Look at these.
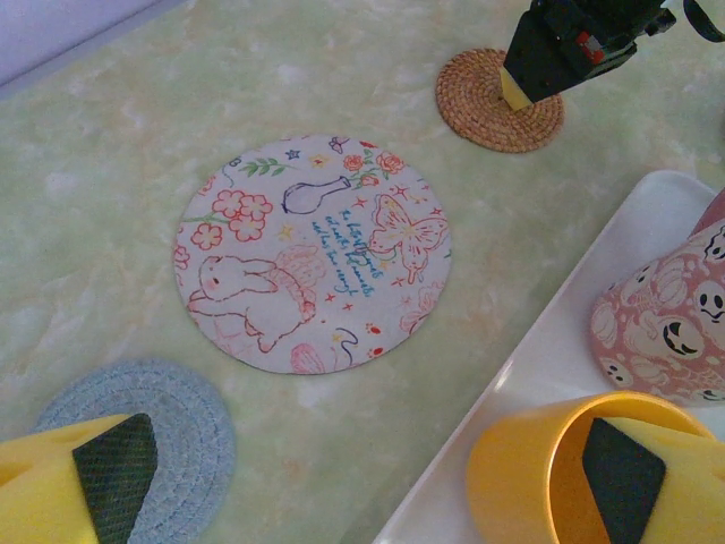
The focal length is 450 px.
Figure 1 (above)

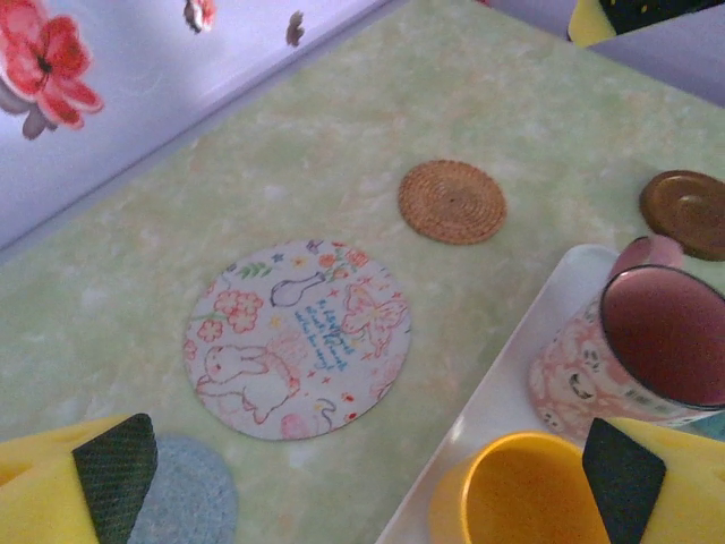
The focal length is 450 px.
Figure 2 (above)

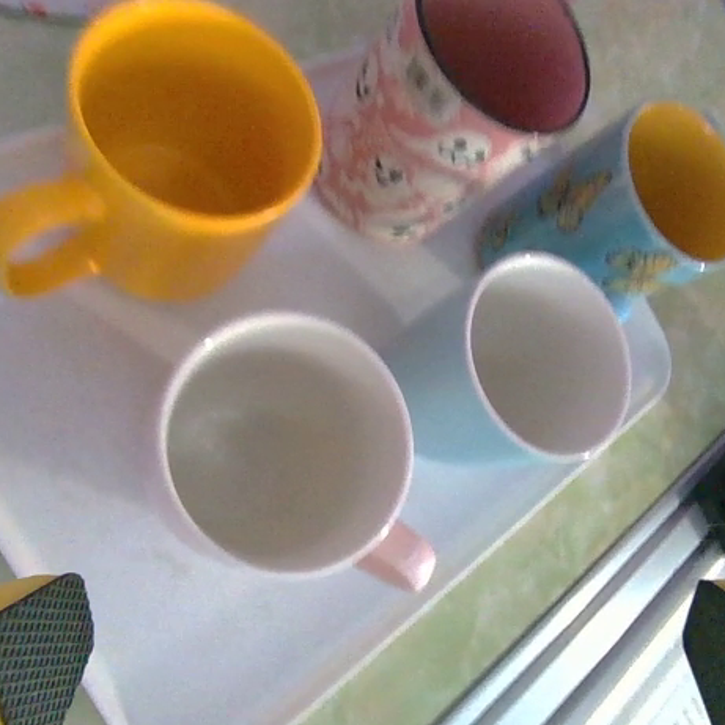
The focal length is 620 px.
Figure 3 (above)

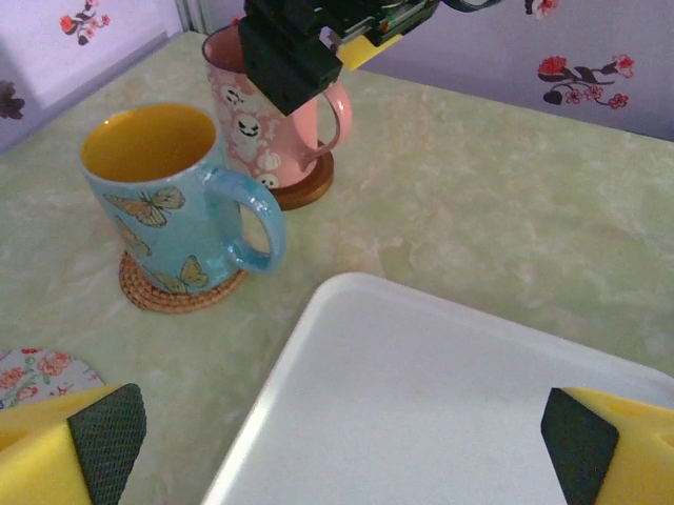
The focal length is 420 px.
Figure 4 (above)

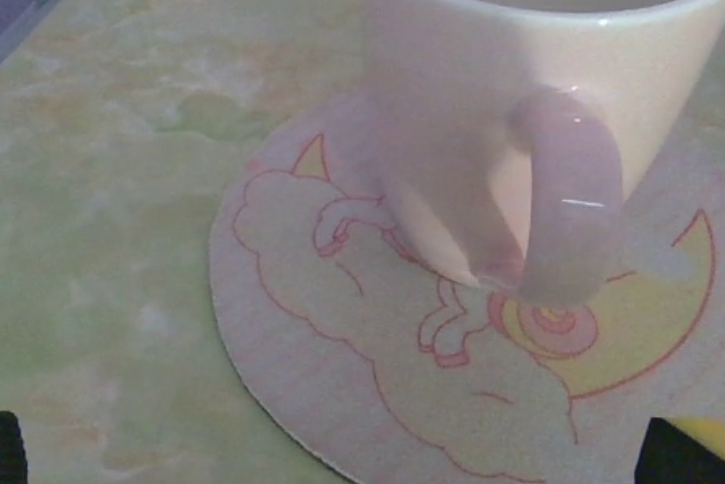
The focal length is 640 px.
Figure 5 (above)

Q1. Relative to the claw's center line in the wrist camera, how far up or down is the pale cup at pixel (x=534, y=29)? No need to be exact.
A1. 5 cm up in the wrist view.

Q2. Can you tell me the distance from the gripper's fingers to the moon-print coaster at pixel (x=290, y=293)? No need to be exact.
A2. 10 cm in a straight line.

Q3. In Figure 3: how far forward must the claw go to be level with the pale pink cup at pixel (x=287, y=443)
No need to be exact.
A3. Around 15 cm forward.

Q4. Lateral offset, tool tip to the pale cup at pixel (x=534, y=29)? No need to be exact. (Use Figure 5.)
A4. My estimate is 4 cm right.

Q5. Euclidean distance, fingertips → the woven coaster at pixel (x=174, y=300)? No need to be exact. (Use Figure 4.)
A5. That's about 25 cm.

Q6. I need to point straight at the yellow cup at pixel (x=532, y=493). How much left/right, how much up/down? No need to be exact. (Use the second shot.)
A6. 11 cm right and 19 cm down, then it's aligned.

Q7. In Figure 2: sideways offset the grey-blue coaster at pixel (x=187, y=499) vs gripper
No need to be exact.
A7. Probably 12 cm left.

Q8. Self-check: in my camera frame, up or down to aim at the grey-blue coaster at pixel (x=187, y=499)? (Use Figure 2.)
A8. Shift down.

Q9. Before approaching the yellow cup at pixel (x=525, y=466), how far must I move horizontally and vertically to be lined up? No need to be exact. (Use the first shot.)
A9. Needs 6 cm right and 8 cm down to point at the yellow cup at pixel (x=525, y=466).

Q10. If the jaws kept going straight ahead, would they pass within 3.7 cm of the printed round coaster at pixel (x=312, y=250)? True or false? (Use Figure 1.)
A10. false

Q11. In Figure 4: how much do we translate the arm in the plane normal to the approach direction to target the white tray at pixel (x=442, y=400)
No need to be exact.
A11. Jog 7 cm right and 15 cm down.

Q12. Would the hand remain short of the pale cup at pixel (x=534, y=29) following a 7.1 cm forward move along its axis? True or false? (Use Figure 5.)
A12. false

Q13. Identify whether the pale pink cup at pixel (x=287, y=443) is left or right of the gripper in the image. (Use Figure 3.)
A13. I'm going with left.

